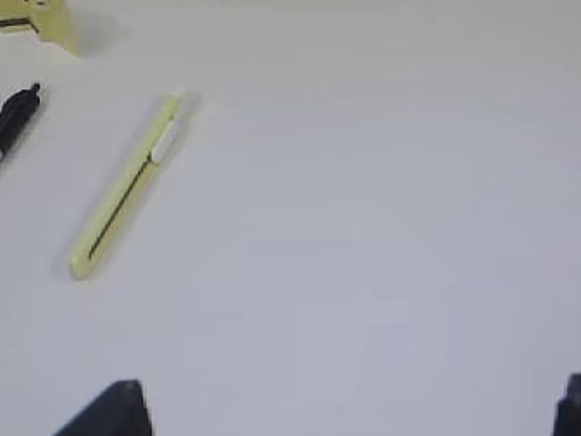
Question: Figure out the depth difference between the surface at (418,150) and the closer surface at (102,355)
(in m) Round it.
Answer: Around 0.07 metres.

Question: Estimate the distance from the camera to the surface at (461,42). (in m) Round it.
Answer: Around 0.50 metres.

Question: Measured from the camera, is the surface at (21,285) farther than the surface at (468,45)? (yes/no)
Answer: No.

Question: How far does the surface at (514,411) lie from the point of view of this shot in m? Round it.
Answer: Around 0.35 metres.

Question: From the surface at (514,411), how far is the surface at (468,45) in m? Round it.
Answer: Around 0.24 metres.

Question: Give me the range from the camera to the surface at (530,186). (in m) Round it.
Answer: Around 0.42 metres.

